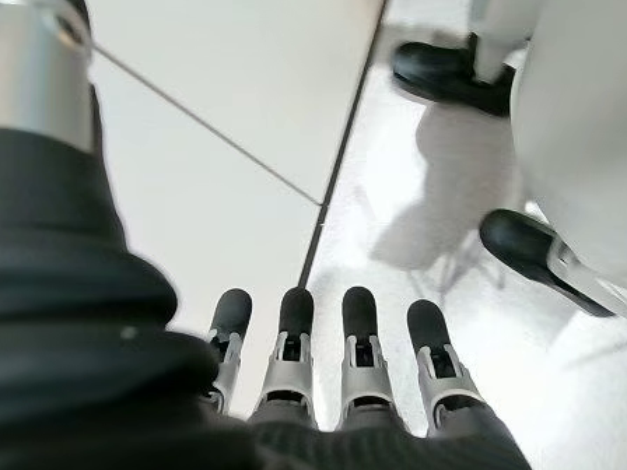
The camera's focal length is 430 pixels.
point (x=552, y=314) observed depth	54.8cm
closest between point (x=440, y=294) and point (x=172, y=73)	point (x=172, y=73)
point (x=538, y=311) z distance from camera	55.1cm
